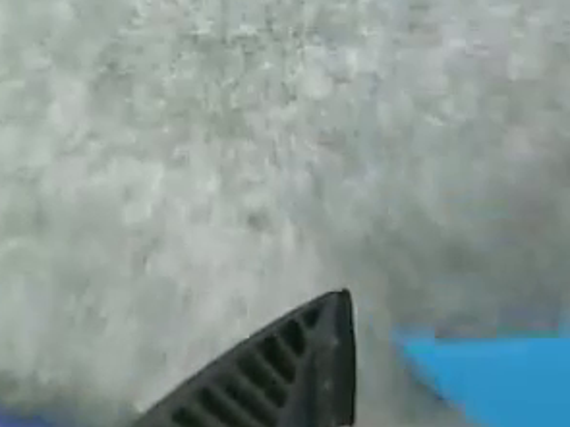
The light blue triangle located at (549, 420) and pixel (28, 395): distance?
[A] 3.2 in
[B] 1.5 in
[A]
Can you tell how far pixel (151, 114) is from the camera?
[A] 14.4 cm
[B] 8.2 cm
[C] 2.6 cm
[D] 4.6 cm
[A]
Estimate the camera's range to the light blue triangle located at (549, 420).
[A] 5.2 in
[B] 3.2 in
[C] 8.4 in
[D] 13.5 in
[A]
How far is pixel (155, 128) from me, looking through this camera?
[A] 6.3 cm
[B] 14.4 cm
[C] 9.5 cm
[B]
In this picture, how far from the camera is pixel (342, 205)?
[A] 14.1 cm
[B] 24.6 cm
[A]
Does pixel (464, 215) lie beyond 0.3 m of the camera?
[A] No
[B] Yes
[A]
